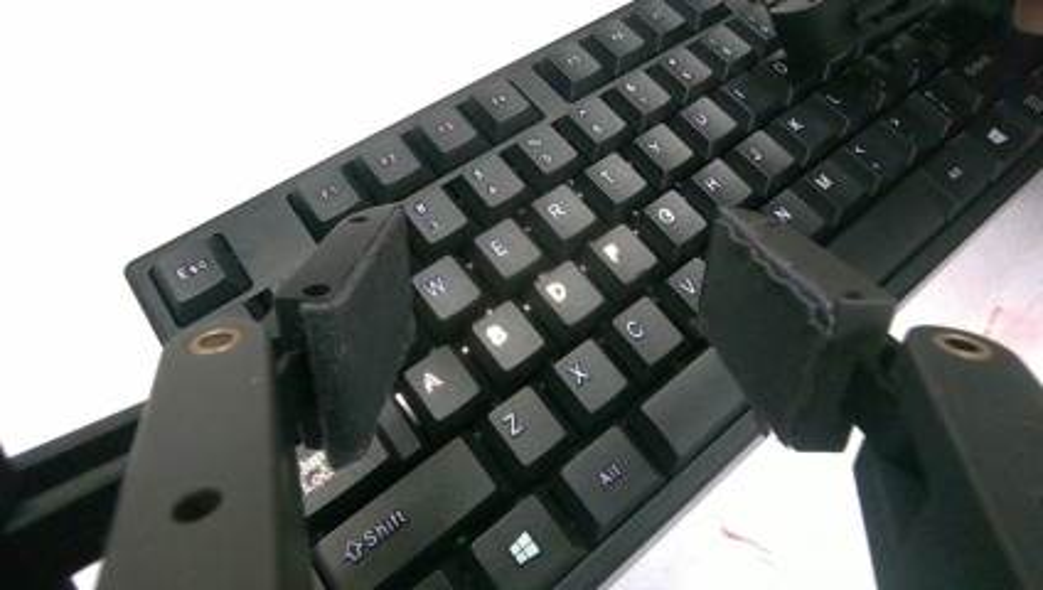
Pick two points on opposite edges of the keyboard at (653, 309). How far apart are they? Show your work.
True span ~ 13.1 cm
Edges: (521, 58), (732, 459)
Span in the image = sqrt((732 - 521)**2 + (459 - 58)**2) = 453 px
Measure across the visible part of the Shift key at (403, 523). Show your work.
True span ~ 1.4 cm
Edges: (381, 494), (424, 551)
Span in the image = sqrt((424 - 381)**2 + (551 - 494)**2) = 71 px
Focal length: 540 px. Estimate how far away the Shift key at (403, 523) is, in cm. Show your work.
Depth = focal length * true span / span in the image = 540 * 1.4 / 71 = 10.6 cm
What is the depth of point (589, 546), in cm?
11.4
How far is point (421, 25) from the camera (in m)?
0.201
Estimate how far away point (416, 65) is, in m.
0.192
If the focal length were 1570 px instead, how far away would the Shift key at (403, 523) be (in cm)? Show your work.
Depth = focal length * true span / span in the image = 1570 * 1.4 / 71 = 31.0 cm
